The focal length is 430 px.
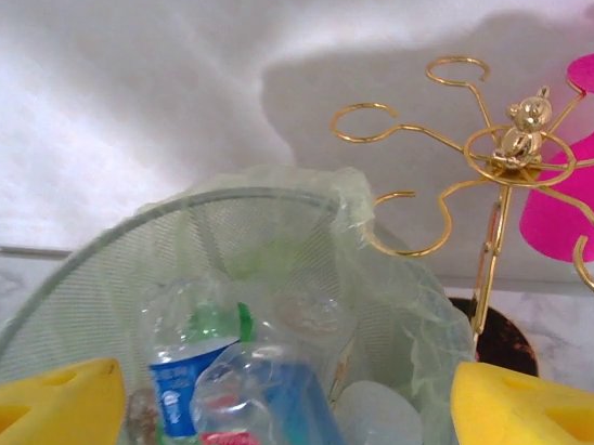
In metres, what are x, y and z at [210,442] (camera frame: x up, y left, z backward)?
(-0.107, 0.042, -0.205)

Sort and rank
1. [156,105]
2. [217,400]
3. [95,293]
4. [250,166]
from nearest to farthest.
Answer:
[217,400]
[95,293]
[156,105]
[250,166]

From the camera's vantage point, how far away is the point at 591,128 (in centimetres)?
37.8

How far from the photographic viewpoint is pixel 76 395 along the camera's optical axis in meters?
0.074

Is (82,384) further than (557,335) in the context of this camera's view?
No

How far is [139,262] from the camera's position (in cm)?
31.4

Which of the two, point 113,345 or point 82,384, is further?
point 113,345

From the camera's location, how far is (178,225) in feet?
1.042

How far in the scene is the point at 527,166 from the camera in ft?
0.937

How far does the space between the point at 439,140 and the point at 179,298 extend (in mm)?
296

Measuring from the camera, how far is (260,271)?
14.08 inches

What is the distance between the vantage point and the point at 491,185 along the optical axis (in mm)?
463

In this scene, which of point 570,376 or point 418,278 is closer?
point 418,278

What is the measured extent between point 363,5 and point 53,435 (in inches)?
14.57

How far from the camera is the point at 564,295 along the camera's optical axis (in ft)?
1.767

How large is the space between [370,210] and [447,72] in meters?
0.214

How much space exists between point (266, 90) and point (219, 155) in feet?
0.353

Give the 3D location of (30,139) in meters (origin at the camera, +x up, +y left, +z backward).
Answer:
(0.106, 0.339, -0.529)

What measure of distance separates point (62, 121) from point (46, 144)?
5.5 cm

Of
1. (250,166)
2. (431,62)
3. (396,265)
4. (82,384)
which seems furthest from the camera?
(250,166)

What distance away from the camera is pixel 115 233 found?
0.979 feet

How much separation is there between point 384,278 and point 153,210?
6.71 inches

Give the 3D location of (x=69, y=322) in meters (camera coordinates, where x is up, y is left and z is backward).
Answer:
(-0.067, 0.153, -0.282)
